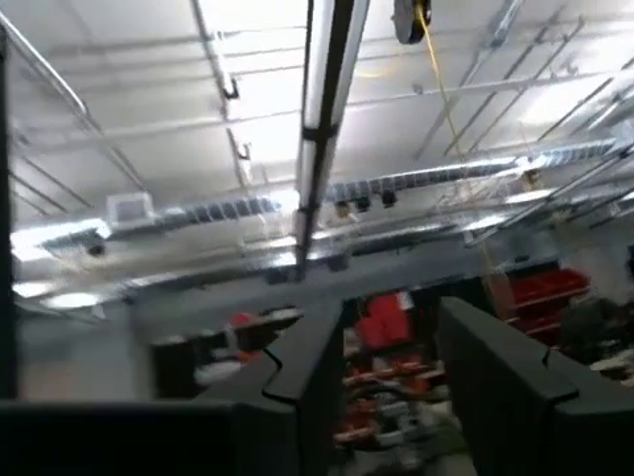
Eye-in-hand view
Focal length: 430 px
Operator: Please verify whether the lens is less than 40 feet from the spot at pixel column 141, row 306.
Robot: Yes.
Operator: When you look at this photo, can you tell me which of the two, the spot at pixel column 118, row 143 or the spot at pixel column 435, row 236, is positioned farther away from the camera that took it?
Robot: The spot at pixel column 435, row 236.
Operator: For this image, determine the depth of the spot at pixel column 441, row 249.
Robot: About 16.4 feet.
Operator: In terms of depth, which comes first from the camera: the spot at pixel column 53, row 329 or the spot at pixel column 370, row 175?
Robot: The spot at pixel column 370, row 175.
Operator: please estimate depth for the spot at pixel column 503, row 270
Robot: About 15.5 feet.
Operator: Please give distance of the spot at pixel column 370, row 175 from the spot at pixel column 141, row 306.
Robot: About 9.5 feet.
